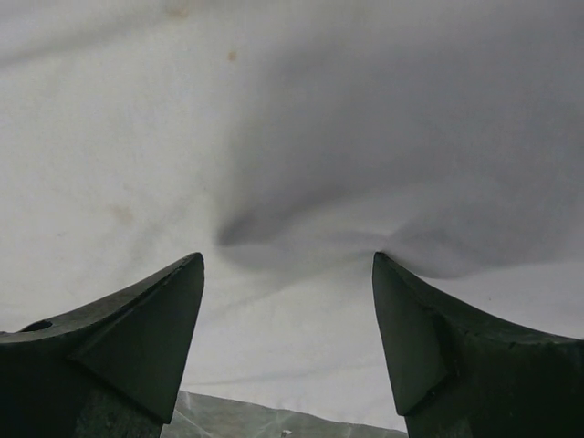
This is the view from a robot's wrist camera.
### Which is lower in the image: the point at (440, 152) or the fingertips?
the fingertips

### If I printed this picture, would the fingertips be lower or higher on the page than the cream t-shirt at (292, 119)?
lower

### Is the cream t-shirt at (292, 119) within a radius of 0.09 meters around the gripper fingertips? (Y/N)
Y

